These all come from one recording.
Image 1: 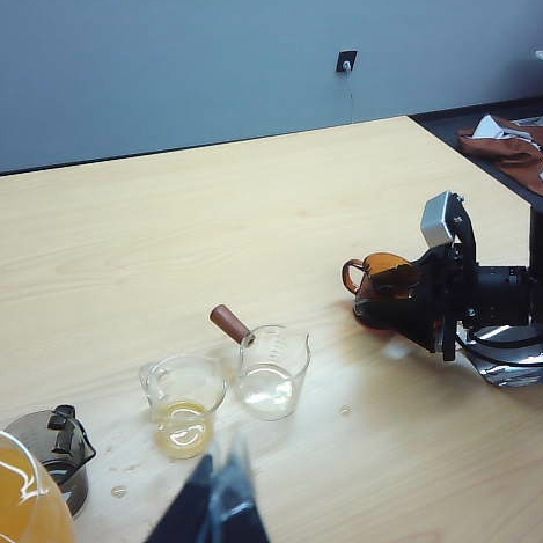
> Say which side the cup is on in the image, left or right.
left
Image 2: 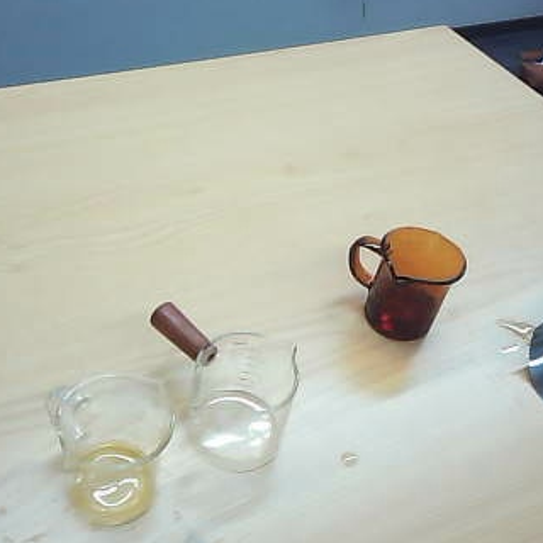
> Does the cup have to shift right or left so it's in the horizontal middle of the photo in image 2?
left
